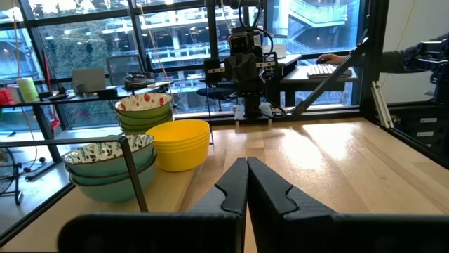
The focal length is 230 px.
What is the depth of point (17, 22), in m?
3.04
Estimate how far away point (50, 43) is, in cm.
313.1
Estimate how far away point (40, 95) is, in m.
2.19
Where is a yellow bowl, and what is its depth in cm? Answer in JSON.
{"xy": [178, 132], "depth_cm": 45.5}
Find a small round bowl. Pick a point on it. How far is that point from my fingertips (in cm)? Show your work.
Where the fingertips would meet: pixel (247, 168), depth ≈ 11.0 cm
Small round bowl: pixel (139, 102), depth ≈ 51.8 cm
Forward = object depth − fingertip depth = 51.8 − 11.0 = 40.8 cm
Right of the fingertips ≈ -21.0 cm
Down from the fingertips ≈ -7.8 cm
Distance = √(forward² + right² + down²) = √(40.8² + (-21.0)² + (-7.8)²) = 46.5 cm
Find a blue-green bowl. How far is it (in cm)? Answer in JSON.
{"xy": [116, 192], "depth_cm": 29.5}
